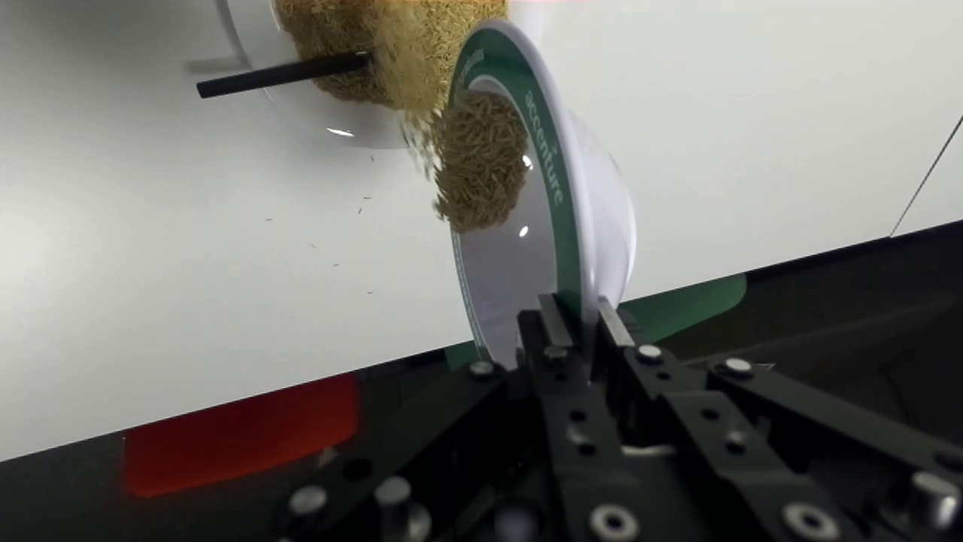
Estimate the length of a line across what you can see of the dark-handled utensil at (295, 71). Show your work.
Actual size ≈ 12.6 cm
Endpoints: (197, 89), (371, 58)
Apparent size = √((371 - 197)² + (89 - 58)²) = 177 px
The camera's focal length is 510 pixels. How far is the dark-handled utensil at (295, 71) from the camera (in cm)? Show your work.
Depth = focal length · actual size / apparent size = 510 · 12.6 / 177 = 36.3 cm
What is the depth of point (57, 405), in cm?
73.3
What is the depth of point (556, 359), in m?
0.119
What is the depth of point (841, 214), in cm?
66.3
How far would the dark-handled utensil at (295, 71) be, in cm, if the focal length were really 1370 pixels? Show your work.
Depth = focal length · actual size / apparent size = 1370 · 12.6 / 177 = 97.5 cm
